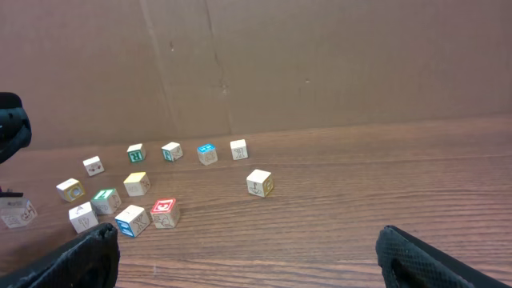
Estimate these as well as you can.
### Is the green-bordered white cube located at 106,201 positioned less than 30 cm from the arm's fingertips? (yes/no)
no

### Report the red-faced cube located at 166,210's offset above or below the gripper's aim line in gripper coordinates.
The up/down offset of the red-faced cube located at 166,210 from the tool axis, in the tool frame, is 16.8 cm down.

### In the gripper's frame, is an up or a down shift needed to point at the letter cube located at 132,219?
In the gripper frame, pointing straight at the letter cube located at 132,219 requires the gripper to move down.

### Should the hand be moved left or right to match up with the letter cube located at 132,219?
I'm going with left.

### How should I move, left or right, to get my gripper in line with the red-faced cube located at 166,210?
Confirmed: left.

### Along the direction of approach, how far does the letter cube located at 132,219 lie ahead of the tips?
21.0 cm more.

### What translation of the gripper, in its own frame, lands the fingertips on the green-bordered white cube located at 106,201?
It's 24.1 cm left, 18.7 cm down and 26.6 cm forward in the gripper's frame.

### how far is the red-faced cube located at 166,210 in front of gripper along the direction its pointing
Close to 22.0 cm.

